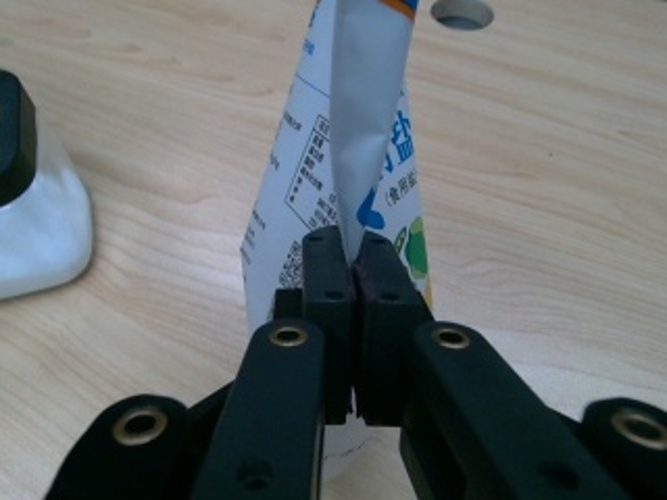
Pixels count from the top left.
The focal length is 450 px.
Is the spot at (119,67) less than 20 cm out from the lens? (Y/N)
N
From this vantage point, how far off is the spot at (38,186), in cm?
About 21.6 cm
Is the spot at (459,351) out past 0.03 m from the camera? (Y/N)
Y
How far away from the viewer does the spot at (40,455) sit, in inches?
About 7.3 in
